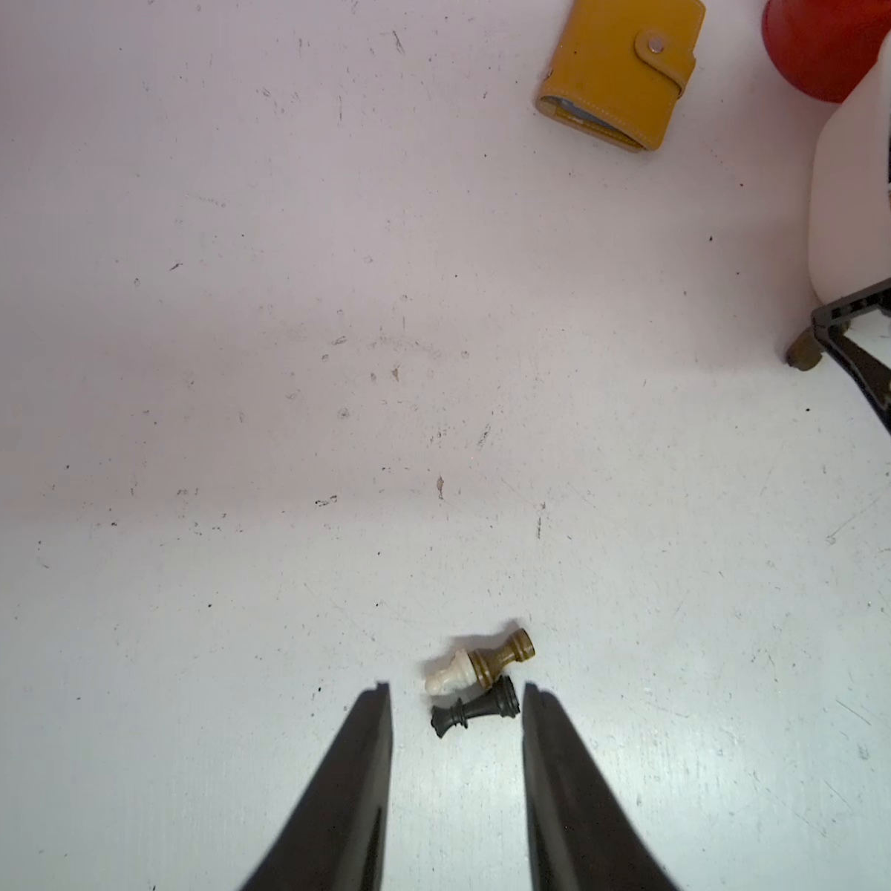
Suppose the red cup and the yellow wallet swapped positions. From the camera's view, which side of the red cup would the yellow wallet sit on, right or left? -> Right
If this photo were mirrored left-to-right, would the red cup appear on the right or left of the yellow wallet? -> Left
